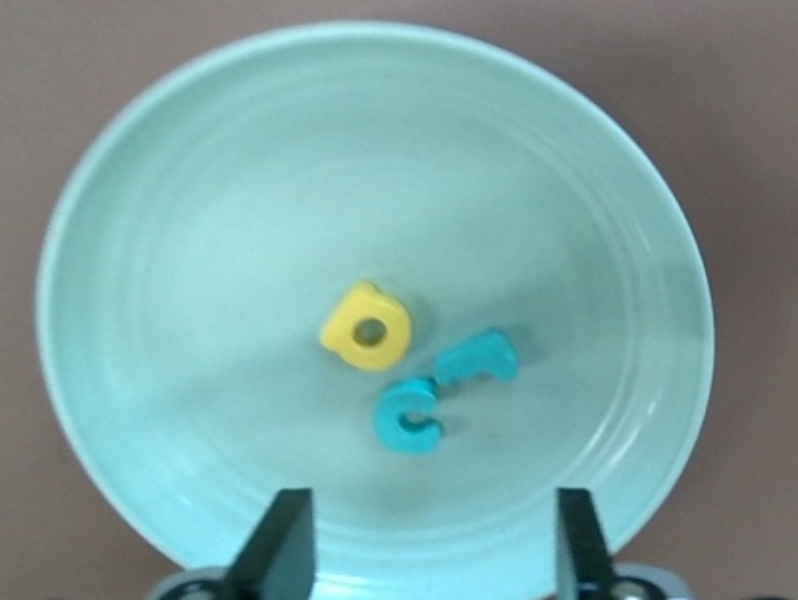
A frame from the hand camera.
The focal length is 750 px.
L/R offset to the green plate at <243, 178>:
6 centimeters to the left
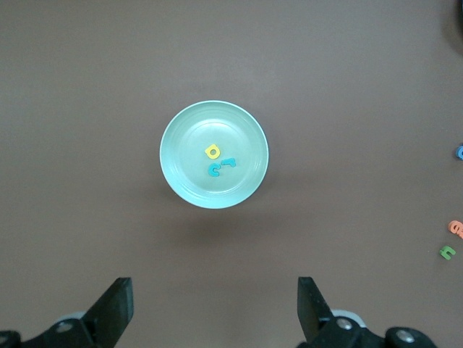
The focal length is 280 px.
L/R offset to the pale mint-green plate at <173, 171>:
10 centimeters to the left
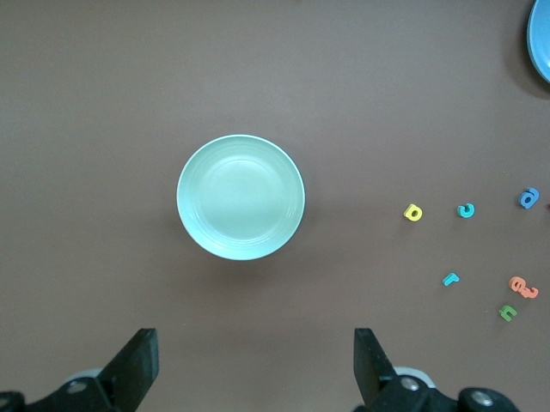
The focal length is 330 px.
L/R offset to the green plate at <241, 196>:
5 centimeters to the left
